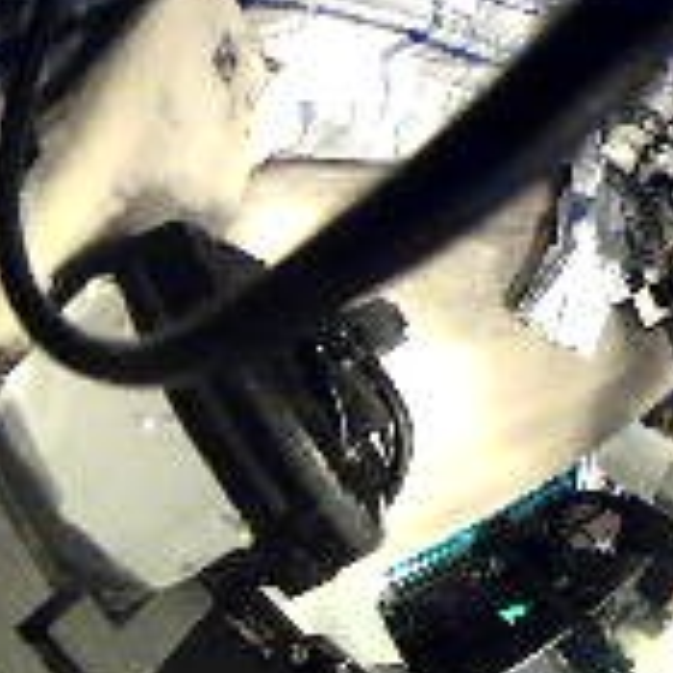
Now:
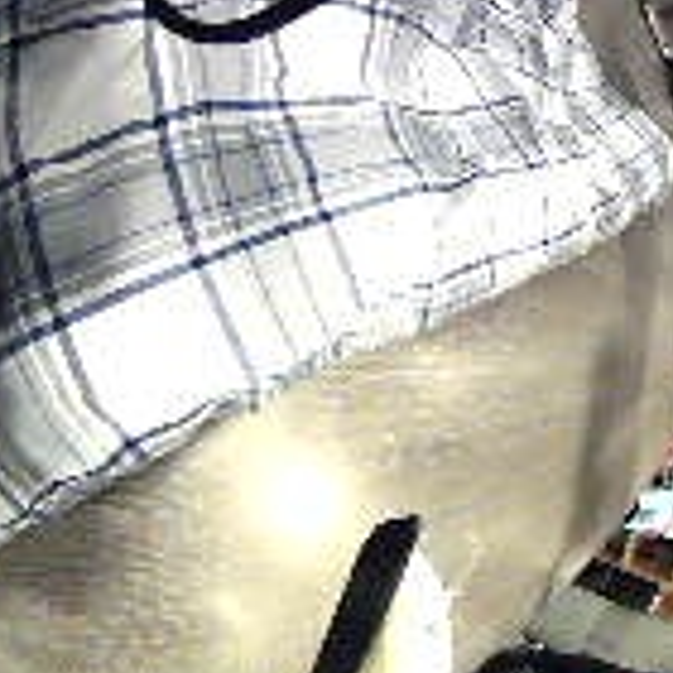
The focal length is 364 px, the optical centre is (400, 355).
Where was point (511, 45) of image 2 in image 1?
out of view
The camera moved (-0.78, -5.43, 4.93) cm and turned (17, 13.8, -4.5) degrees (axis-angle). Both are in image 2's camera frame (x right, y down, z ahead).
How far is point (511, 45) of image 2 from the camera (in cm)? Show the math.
Same point in image 1: out of view, so can't triangulate
Estimated depth ≈ 14.9 cm
